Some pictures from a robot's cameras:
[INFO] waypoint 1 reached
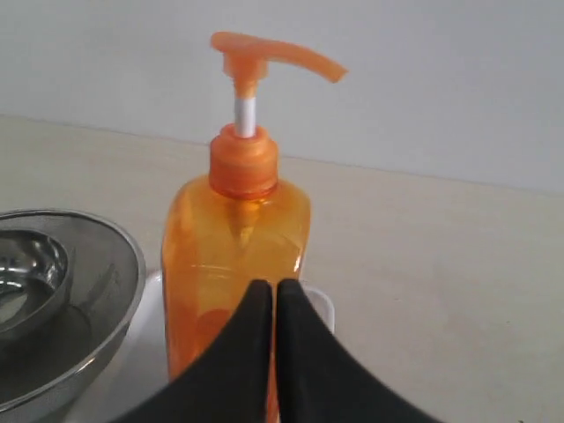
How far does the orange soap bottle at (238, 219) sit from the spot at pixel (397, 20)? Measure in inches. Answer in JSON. {"value_in": 18.1}
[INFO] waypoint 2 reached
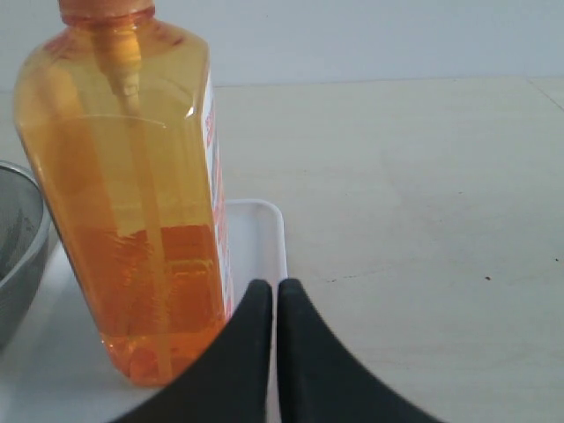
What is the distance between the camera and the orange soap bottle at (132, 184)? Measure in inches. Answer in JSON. {"value_in": 7.4}
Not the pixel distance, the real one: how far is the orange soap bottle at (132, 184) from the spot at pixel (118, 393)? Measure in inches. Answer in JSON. {"value_in": 6.4}
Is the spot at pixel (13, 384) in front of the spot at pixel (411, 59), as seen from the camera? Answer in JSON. {"value": true}
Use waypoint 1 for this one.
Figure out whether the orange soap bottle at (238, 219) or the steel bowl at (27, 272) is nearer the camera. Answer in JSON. {"value": "orange soap bottle"}
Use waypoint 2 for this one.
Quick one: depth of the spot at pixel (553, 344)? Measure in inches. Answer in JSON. {"value_in": 11.7}
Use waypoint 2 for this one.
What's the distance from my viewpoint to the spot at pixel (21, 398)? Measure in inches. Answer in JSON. {"value_in": 10.8}
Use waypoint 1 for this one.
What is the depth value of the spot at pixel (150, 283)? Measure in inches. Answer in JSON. {"value_in": 17.3}
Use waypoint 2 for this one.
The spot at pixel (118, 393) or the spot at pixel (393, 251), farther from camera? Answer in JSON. {"value": "spot at pixel (393, 251)"}
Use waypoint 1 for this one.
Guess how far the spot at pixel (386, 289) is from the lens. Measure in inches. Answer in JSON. {"value_in": 18.9}
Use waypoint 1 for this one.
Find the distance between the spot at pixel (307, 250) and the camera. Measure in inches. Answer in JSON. {"value_in": 20.6}
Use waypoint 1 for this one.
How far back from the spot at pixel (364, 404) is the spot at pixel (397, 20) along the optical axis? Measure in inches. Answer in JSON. {"value_in": 19.9}
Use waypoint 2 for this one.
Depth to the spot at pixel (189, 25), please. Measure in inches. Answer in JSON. {"value_in": 23.8}
